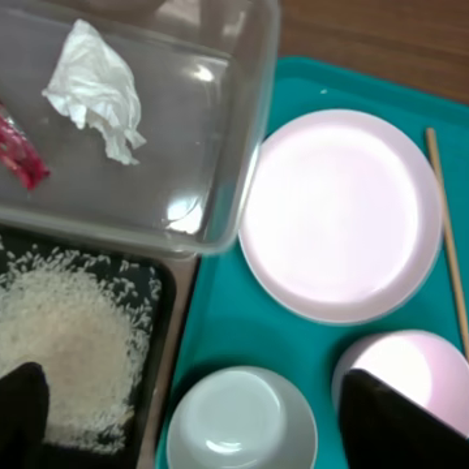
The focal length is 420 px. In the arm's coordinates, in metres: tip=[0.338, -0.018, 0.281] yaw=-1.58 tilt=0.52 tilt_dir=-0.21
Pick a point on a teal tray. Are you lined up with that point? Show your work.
Teal tray: pixel (244, 331)
Spot straight below the gripper: (158, 290)
Error right in the image ≈ 0.076 m
Error up in the image ≈ -0.036 m
Image right, in the arm's axes = (cos(yaw), sin(yaw)) = (cos(-1.58), sin(-1.58)) = (-0.009, -1.000)
Image up, in the arm's axes = (-sin(yaw), cos(yaw)) = (1.000, -0.009)
Move = error right * image right + error up * image up = 0.076 * (-0.009, -1.000) + (-0.036) * (1.000, -0.009) = (-0.037, -0.076) m
New position = tip + move = (0.338, -0.018) + (-0.037, -0.076) = (0.301, -0.094) m
Length of the move = sqrt((-0.037)^2 + (-0.076)^2) = 0.085 m
Lined up (within 0.02 m)? 0.085 >= 0.02, so no
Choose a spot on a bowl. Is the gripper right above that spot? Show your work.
Bowl: pixel (241, 421)
Spot straight below the gripper: (158, 290)
Error right in the image ≈ 0.074 m
Error up in the image ≈ -0.114 m
Image right, in the arm's axes = (cos(yaw), sin(yaw)) = (cos(-1.58), sin(-1.58)) = (-0.009, -1.000)
Image up, in the arm's axes = (-sin(yaw), cos(yaw)) = (1.000, -0.009)
Move = error right * image right + error up * image up = 0.074 * (-0.009, -1.000) + (-0.114) * (1.000, -0.009) = (-0.115, -0.073) m
New position = tip + move = (0.338, -0.018) + (-0.115, -0.073) = (0.223, -0.091) m
Length of the move = sqrt((-0.115)^2 + (-0.073)^2) = 0.136 m
Lined up (within 0.02 m)? 0.136 >= 0.02, so no
